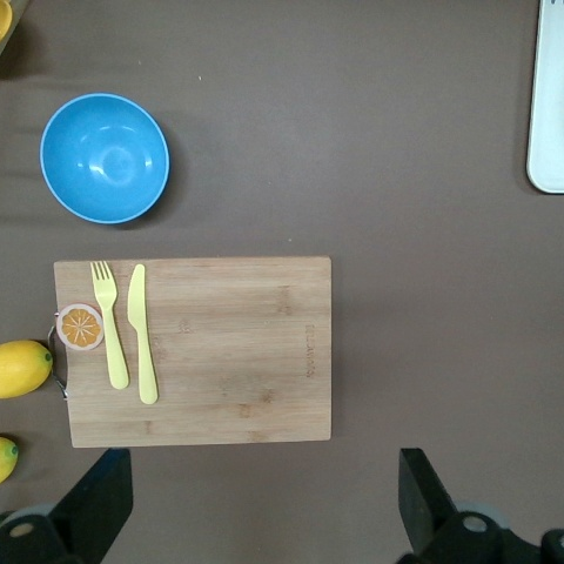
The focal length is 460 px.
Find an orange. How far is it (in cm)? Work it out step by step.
Location: (78, 322)
Opposite edges: (79, 303), (79, 349)
Size in the image = 349 - 303 = 46 px
Actual size ≈ 5.6 cm
Depth = focal length × actual size / size in the image = 460 × 5.6 / 46 = 56.0 cm
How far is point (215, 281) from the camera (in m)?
0.55
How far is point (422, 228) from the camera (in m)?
0.56
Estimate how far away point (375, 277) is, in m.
0.57
